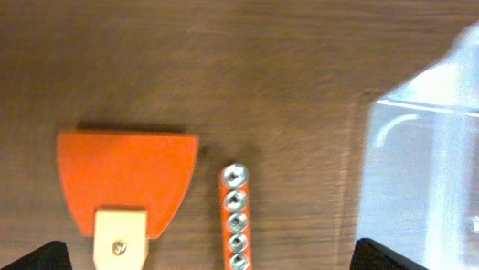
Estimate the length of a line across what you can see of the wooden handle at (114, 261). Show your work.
Physical size ≈ 3.3 cm
Opposite edges: (94, 261), (143, 261)
Size in the image = 143 - 94 = 49 px
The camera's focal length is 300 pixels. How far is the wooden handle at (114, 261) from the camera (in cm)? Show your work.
Depth = focal length * physical size / size in the image = 300 * 3.3 / 49 = 20.2 cm
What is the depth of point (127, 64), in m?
0.230
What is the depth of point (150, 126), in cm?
22.5
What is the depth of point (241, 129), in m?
0.224
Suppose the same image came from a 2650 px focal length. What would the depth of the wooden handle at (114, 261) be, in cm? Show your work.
Depth = focal length * physical size / size in the image = 2650 * 3.3 / 49 = 178.5 cm
